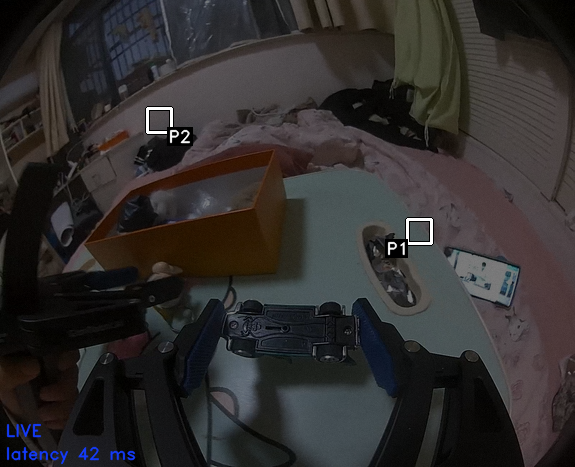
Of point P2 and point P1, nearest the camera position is point P1.
